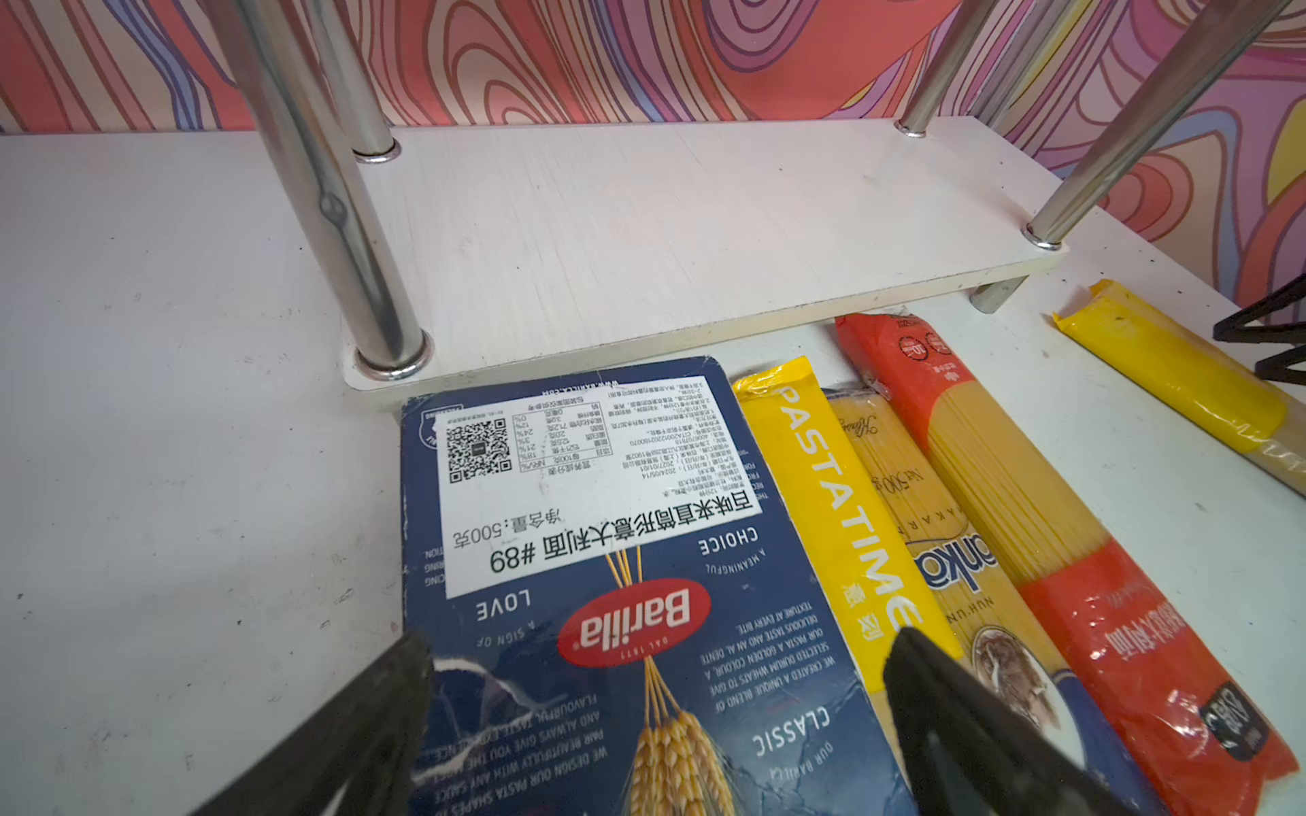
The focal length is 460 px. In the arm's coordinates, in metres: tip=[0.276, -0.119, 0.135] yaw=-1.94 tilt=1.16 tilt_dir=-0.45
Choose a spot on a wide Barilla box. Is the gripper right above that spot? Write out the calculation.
Wide Barilla box: pixel (614, 602)
Where the gripper would land: (623, 701)
Error right in the image ~ -0.005 m
Error up in the image ~ 0.026 m
Image right, in the arm's axes = (cos(yaw), sin(yaw)) = (cos(-1.94), sin(-1.94)) = (-0.361, -0.933)
Image up, in the arm's axes = (-sin(yaw), cos(yaw)) = (0.933, -0.361)
Move = error right * image right + error up * image up = -0.005 * (-0.361, -0.933) + 0.026 * (0.933, -0.361) = (0.026, -0.005) m
New position = tip + move = (0.276, -0.119) + (0.026, -0.005) = (0.302, -0.124) m
Distance to move = sqrt(0.026**2 + (-0.005)**2) = 0.026 m
Lined up (within 0.02 m)? 0.026 >= 0.02, so no
